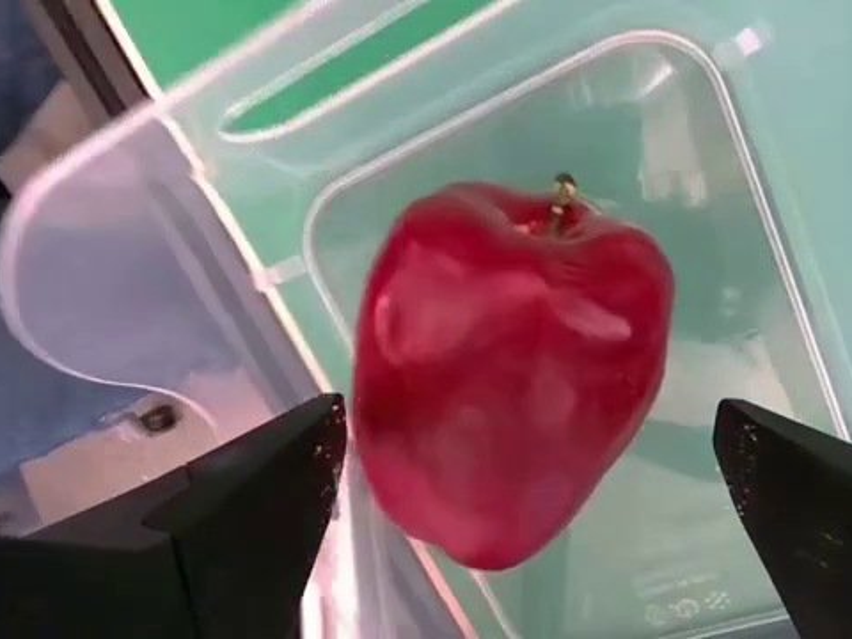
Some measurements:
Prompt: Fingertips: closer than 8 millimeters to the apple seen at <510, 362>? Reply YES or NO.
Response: NO

